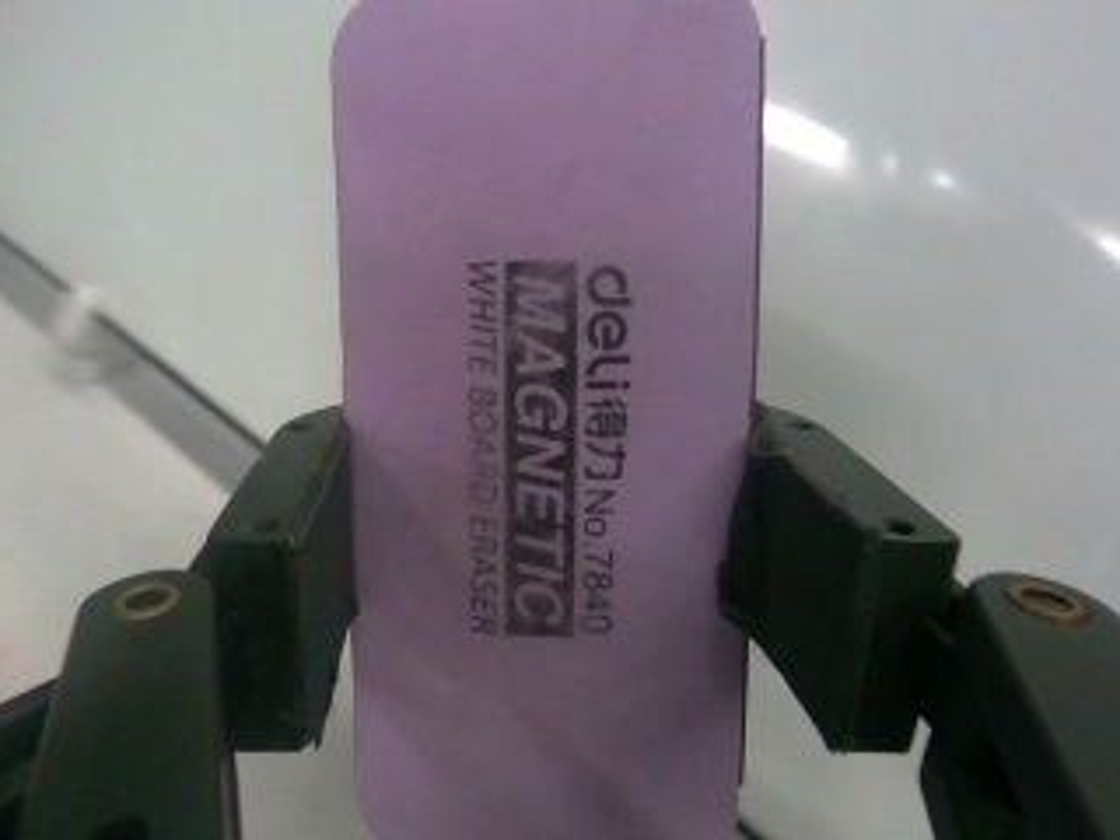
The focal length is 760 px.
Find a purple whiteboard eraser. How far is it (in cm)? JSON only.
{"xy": [551, 117], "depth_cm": 8.7}
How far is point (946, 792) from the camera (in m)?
0.067
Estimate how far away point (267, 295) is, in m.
0.222
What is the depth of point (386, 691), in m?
0.100
